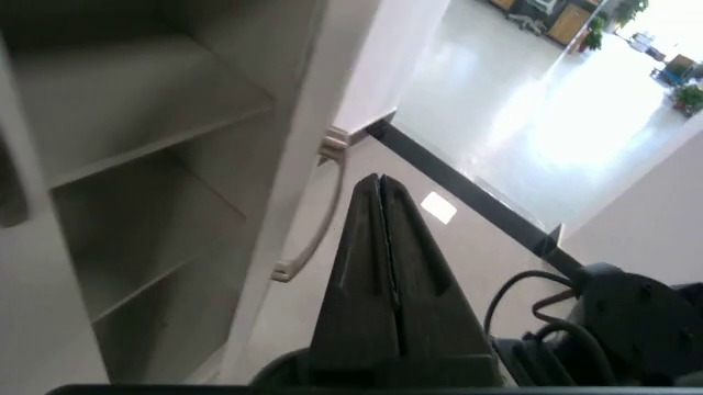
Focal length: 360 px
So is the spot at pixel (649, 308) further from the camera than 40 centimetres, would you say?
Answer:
no
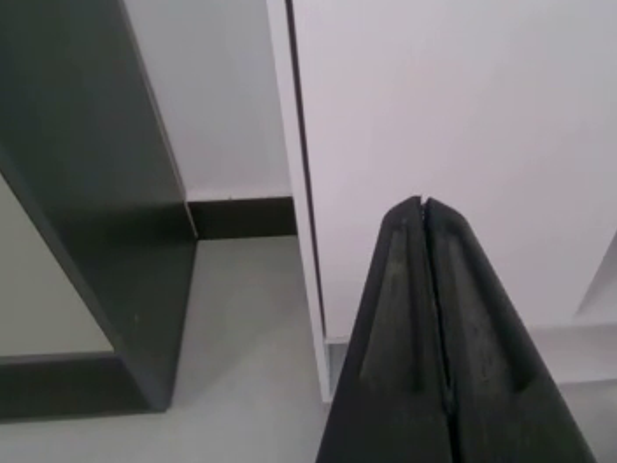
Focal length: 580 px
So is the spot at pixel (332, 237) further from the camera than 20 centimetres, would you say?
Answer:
yes
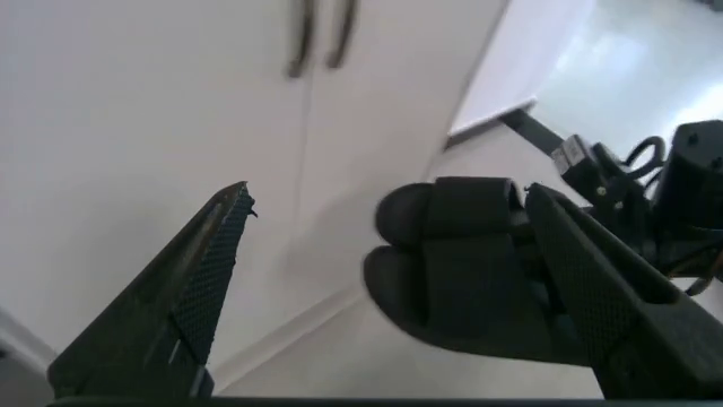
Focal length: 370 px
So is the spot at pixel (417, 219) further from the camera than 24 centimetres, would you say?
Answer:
yes
